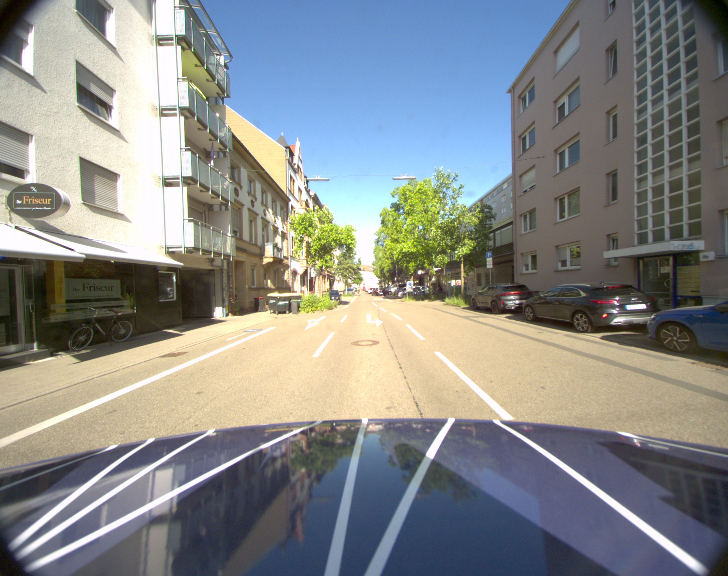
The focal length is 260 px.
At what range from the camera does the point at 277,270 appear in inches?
934

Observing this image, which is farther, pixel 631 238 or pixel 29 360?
pixel 631 238

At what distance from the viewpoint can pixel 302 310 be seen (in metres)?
17.3

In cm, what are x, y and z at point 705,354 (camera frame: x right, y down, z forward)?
(662, 124, 497)

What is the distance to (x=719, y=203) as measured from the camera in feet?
25.8

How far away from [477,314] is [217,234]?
14358mm

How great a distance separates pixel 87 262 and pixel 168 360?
299cm

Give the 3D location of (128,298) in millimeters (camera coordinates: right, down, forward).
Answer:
(-8326, 265, 8971)

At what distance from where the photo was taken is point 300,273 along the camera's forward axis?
3111 centimetres

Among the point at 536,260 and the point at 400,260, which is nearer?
the point at 536,260

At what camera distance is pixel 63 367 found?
239 inches

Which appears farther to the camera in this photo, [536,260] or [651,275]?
[536,260]

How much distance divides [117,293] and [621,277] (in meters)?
19.4

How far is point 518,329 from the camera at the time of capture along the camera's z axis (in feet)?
31.5

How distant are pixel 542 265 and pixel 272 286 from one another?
20013 millimetres

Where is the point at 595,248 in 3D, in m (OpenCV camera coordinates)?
(11.01, -2.00, 12.22)

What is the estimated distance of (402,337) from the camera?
835 cm

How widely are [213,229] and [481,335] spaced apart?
13.7 m

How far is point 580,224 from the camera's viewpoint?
12999 mm

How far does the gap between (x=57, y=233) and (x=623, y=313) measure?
15.5 m

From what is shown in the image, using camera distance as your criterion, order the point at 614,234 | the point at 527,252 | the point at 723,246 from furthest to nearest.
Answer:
the point at 527,252, the point at 614,234, the point at 723,246

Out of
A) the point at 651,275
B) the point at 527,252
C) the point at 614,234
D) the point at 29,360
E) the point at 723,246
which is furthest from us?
the point at 527,252

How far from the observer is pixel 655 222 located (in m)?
10.4
